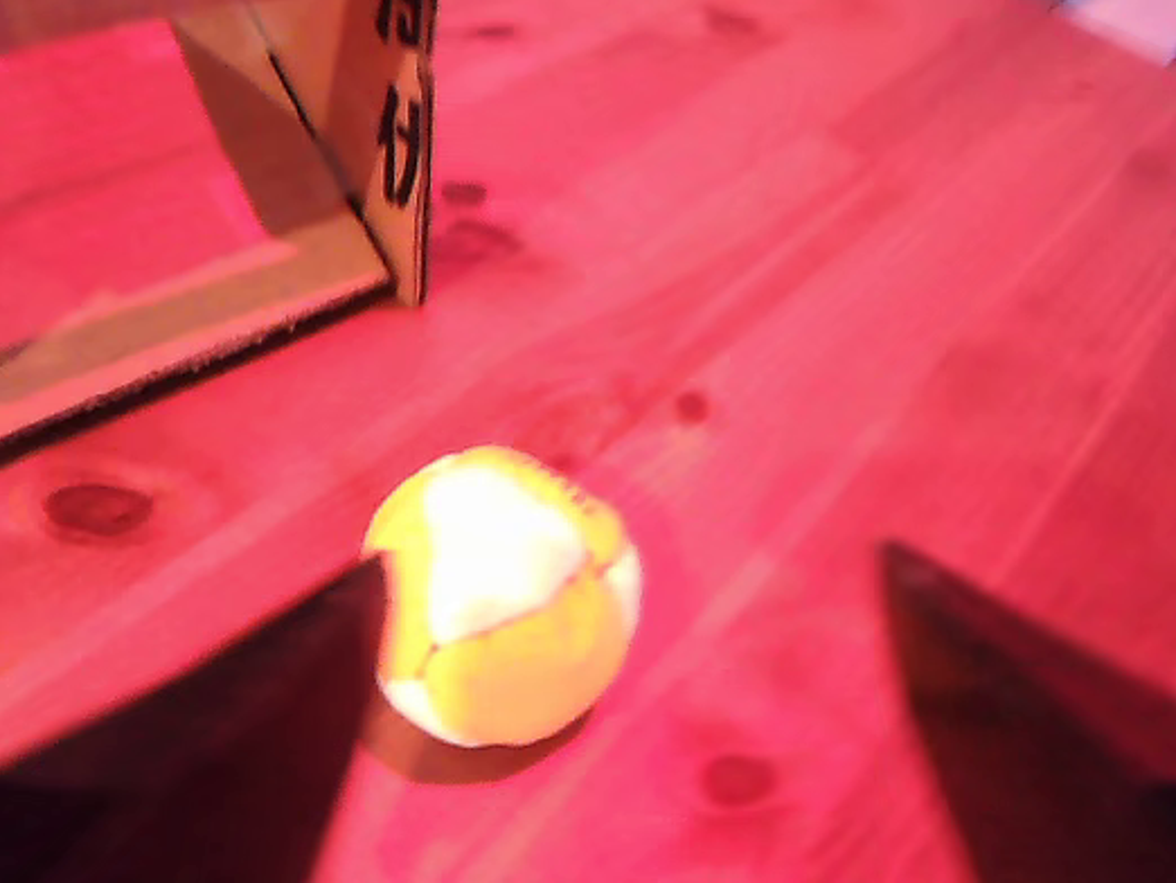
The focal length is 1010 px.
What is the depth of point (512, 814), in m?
0.199
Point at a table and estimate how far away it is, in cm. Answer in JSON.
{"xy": [947, 300], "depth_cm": 33.0}
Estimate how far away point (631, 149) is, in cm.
36.5
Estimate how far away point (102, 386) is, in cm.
25.3
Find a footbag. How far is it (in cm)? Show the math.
Location: (501, 591)
Endpoints: (502, 447), (502, 746)
Size in the image = 746 - 447 = 299 px
True size: about 5.8 cm
Depth = focal length * true size / size in the image = 1010 * 5.8 / 299 = 19.6 cm
